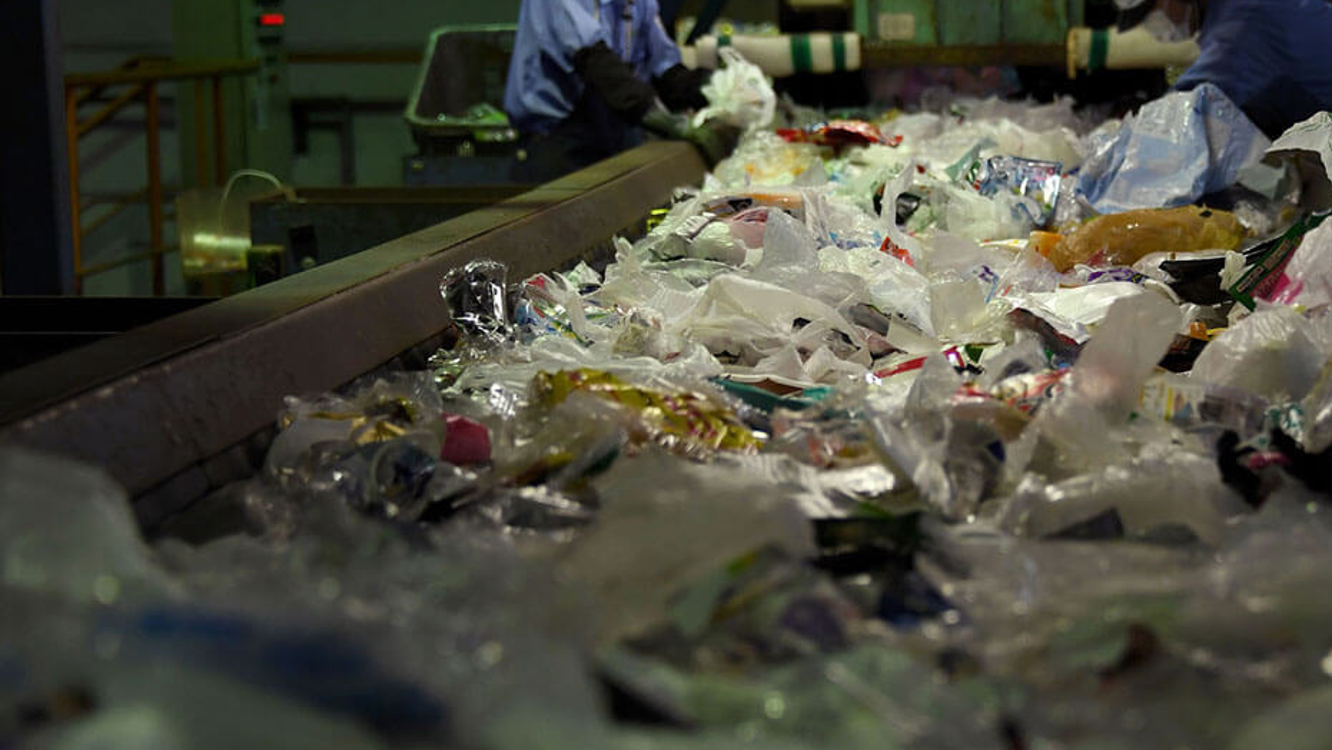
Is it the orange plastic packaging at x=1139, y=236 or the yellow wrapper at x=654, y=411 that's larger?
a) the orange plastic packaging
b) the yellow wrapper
a
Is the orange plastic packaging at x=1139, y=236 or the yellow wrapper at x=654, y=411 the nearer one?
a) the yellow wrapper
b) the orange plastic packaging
a
